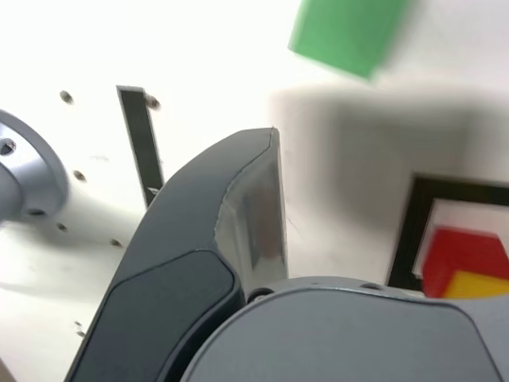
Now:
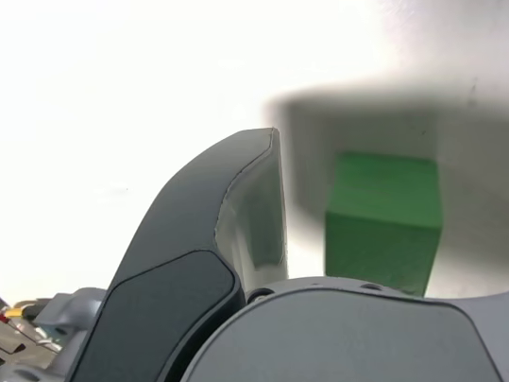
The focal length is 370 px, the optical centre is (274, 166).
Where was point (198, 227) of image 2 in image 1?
on the gripper
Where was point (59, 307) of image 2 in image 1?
out of view
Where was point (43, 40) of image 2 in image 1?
out of view
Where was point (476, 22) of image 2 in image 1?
out of view
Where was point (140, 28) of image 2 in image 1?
out of view
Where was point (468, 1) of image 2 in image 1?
out of view
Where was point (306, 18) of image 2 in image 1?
out of view
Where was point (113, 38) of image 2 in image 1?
out of view
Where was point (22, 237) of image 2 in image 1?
out of view
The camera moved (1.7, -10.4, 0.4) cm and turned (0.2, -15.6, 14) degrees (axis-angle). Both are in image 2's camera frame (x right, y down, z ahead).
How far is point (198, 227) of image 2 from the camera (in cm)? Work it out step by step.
In image 1: it moves with the camera, so can't triangulate
Estimated depth ≈ 8.0 cm
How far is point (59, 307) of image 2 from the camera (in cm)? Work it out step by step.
In image 1: out of view, so can't triangulate
Estimated depth ≈ 32.3 cm
